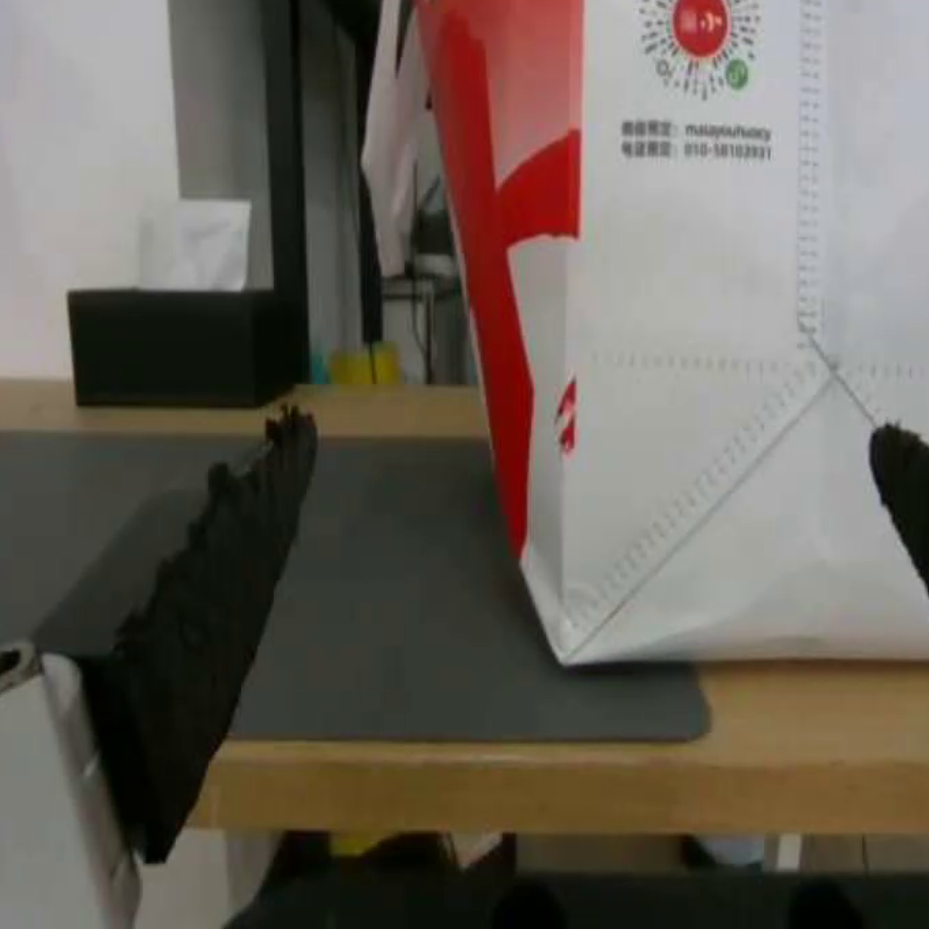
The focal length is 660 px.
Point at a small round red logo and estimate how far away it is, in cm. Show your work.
Position in the image: (700, 18)
Edges: (672, 21), (729, 21)
Span in pixels = 729 - 672 = 57 px
Actual span ≈ 2.2 cm
Distance from the camera = focal length · actual span / span in pixels = 660 · 2.2 / 57 = 25.5 cm
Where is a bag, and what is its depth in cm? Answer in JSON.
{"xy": [764, 181], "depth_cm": 25.0}
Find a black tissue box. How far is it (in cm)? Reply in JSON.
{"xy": [147, 348], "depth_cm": 70.4}
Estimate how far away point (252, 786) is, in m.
0.243
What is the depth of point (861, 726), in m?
0.256
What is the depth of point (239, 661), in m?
0.093
